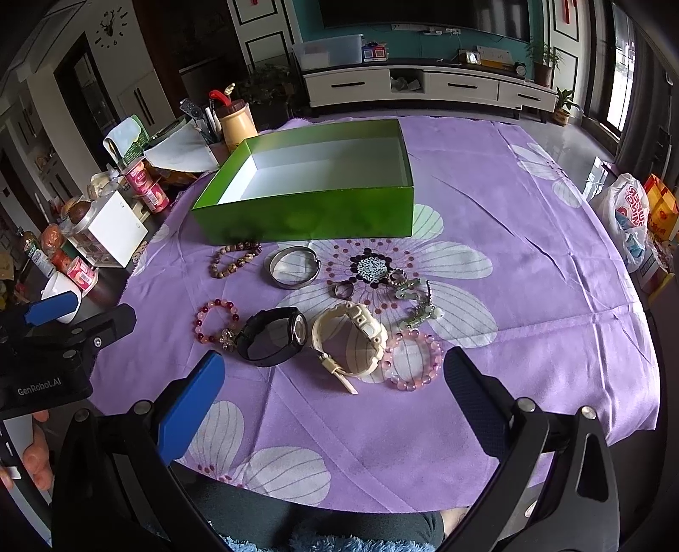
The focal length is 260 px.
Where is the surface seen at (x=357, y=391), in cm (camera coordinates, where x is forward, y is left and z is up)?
(21.1, -1.8, -10.0)

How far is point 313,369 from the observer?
0.229 metres

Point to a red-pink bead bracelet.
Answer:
(215, 322)

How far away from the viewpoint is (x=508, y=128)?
466mm

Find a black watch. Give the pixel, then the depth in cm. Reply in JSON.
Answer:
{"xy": [274, 336], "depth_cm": 25.6}

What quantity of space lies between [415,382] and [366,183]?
28.9cm

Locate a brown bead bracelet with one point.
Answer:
(234, 259)

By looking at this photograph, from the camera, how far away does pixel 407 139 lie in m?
0.458

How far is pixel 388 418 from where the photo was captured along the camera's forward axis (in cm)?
19.2

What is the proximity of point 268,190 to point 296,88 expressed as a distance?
5.822 feet

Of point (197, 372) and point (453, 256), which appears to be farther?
point (453, 256)

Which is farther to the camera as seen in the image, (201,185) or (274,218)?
(201,185)

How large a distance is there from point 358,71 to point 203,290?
1827 mm

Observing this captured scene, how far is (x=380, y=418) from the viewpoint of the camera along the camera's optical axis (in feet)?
0.633

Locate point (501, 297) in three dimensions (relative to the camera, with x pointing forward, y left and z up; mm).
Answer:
(235, -174, -23)

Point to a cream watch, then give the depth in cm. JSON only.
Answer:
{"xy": [352, 342], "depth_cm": 24.0}

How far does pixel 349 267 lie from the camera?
292 mm

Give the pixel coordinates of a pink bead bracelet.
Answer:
(414, 360)

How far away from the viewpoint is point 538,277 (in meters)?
0.237

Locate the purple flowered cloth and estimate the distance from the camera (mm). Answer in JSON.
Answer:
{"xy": [531, 276], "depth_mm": 241}

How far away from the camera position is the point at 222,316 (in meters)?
0.282

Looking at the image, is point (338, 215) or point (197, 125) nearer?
point (338, 215)

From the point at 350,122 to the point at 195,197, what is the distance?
333 millimetres
